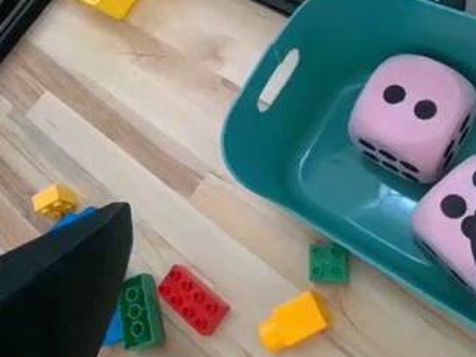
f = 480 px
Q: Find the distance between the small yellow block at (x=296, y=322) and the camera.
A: 15 inches
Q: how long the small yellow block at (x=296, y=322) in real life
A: 2 inches
